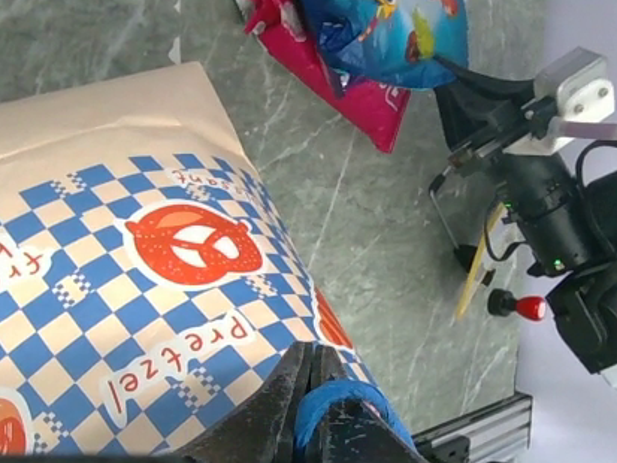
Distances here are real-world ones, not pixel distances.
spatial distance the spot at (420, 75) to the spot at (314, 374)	42.0 centimetres
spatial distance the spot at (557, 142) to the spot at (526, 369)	67.4 centimetres
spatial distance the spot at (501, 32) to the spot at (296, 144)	39.9 centimetres
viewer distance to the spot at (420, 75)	49.5 centimetres
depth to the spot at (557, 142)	38.1 centimetres
